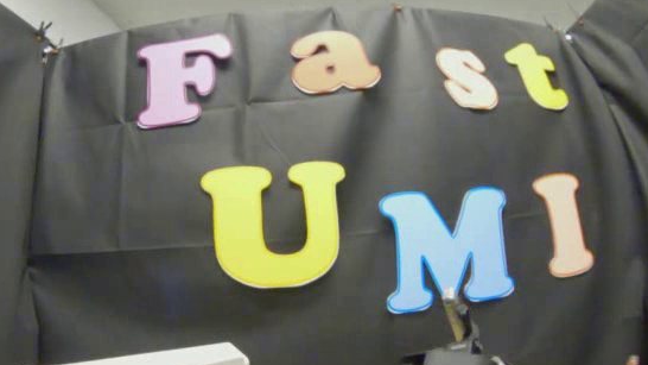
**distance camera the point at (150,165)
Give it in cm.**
Around 94.1 cm.

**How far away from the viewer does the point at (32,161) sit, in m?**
0.854 m.

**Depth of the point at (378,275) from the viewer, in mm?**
Depth: 916 mm.

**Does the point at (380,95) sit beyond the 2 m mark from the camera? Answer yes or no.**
No

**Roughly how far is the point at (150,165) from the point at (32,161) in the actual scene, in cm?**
Somewhere around 37.0 cm.

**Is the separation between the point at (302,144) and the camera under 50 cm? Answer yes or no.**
No

